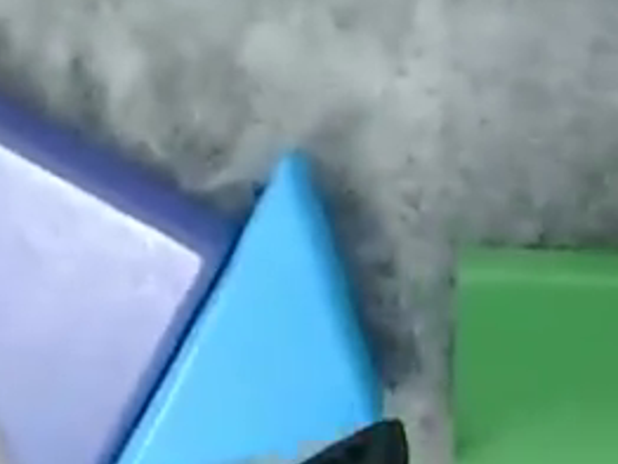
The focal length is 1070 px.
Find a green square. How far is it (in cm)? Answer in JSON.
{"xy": [609, 399], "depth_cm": 12.4}
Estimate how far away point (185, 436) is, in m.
0.13
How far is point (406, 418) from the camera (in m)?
0.14
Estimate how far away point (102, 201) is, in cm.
11.5
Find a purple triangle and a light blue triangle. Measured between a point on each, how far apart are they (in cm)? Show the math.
Purple triangle: at (22, 269), depth ≈ 11.9 cm
Light blue triangle: at (258, 359), depth ≈ 12.3 cm
Gap in the image plane ≈ 2.7 cm
Depth gap = 12.3 - 11.9 = 0.4 cm
Distance = √(gap in the image plane² + depth gap²) = √(2.7² + 0.4²) = 2.7 cm
